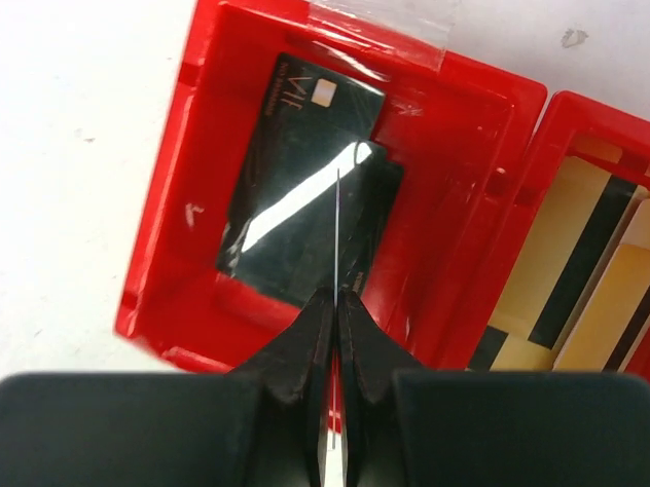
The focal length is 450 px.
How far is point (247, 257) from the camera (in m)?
0.227
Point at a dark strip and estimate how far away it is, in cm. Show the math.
Position in the image: (611, 205)
Endpoints: (540, 344), (624, 180)
Size in the image = sqrt((624 - 540)^2 + (344 - 180)^2) = 184 px
Real size ≈ 8.5 cm
Distance = focal length * real size / size in the image = 450 * 8.5 / 184 = 20.8 cm
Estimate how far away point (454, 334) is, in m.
0.159
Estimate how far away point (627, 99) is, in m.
0.207
